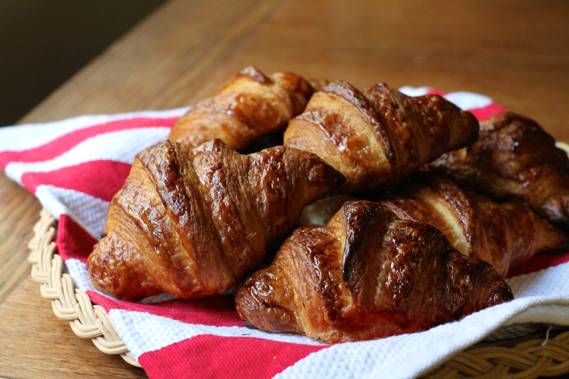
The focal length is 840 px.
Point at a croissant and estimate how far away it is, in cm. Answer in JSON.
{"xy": [367, 280], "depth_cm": 40.3}
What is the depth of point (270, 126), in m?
0.52
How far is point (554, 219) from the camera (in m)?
0.50
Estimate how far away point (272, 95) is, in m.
0.53
